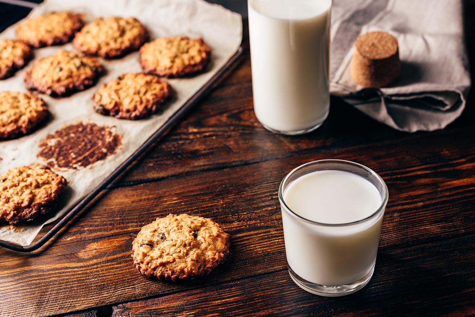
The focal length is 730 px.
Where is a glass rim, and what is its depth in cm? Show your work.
Position in the image: (342, 163)
Endpoints: (278, 191), (388, 194)
Span in pixels = √((388 - 278)² + (194 - 191)²) = 110 px
Real span ≈ 7.9 cm
Depth = focal length · real span / span in pixels = 730 · 7.9 / 110 = 52.4 cm
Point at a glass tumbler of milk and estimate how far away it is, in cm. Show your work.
Position in the image: (332, 225)
Endpoints: (329, 295), (334, 159)
Span in pixels = √((334 - 329)² + (295 - 159)²) = 136 px
Real span ≈ 10.0 cm
Depth = focal length · real span / span in pixels = 730 · 10.0 / 136 = 53.7 cm
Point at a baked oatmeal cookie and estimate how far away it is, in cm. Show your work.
Position in the image: (179, 247)
Endpoints: (132, 254), (228, 240)
Span in pixels = √((228 - 132)² + (254 - 240)²) = 97 px
Real span ≈ 7.8 cm
Depth = focal length · real span / span in pixels = 730 · 7.8 / 97 = 58.7 cm
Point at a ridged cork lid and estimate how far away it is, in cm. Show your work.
Position in the image: (375, 60)
Endpoints: (371, 86), (380, 31)
Span in pixels = √((380 - 371)² + (86 - 31)²) = 56 px
Real span ≈ 5.6 cm
Depth = focal length · real span / span in pixels = 730 · 5.6 / 56 = 73.0 cm
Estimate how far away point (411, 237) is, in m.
0.598
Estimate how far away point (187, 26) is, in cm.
89.4
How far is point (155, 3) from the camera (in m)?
0.913
